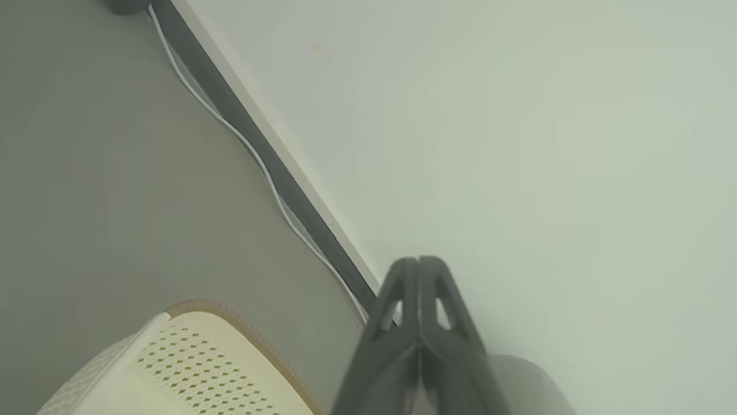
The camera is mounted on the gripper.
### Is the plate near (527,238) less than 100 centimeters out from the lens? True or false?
I don't see any plate in this image.

